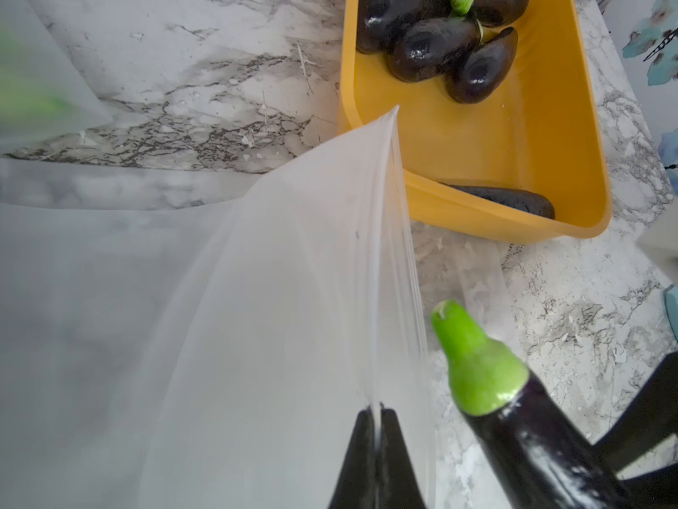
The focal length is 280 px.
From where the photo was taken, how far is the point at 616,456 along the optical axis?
94mm

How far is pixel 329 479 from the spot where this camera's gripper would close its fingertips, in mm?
114

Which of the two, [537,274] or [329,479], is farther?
[537,274]

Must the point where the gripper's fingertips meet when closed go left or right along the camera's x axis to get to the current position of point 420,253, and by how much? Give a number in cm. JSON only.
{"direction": "right", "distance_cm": 6.0}

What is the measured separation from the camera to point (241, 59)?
9.16 inches

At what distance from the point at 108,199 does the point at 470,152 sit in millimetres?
296

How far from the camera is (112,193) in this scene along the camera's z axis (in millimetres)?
185

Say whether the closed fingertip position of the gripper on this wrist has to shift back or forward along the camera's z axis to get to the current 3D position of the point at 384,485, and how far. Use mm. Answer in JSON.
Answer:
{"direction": "back", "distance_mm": 27}

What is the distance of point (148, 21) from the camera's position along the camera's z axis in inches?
8.57

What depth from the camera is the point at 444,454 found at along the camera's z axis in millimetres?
202

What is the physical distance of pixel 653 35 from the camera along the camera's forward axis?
0.46 metres

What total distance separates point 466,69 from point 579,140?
0.419 ft

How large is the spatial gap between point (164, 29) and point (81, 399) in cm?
22.7

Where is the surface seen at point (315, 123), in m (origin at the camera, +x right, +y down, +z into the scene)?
(-0.018, -0.100, 0.238)

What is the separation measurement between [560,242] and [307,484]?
1.078ft

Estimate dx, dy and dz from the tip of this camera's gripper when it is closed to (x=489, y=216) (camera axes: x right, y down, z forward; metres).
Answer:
(0.097, -0.077, 0.099)

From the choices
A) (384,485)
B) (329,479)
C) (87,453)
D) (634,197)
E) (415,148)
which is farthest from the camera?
(634,197)

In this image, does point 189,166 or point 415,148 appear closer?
point 189,166

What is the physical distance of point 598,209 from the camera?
22.3 cm

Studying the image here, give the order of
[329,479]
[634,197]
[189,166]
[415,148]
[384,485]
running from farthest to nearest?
[634,197], [415,148], [189,166], [329,479], [384,485]

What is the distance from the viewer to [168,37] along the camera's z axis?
219 millimetres

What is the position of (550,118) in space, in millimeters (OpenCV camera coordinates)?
(229, -138, 287)

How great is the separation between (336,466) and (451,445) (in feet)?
0.30

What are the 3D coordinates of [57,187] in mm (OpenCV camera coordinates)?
(-155, -35, 178)

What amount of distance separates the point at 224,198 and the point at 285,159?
5.3cm

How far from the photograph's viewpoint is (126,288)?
0.17 metres
